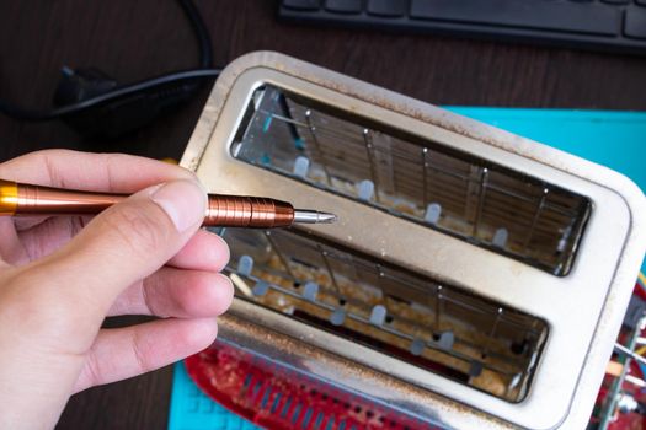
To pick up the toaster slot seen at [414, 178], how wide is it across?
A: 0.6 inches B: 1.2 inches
B
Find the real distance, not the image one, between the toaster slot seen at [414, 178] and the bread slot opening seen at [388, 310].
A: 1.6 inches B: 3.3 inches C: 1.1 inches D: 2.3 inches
D
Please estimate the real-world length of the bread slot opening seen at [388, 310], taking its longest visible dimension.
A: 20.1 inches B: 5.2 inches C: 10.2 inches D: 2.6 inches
B
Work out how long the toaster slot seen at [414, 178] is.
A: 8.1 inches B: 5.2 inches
B
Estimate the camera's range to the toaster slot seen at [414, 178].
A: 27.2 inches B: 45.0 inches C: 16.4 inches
C
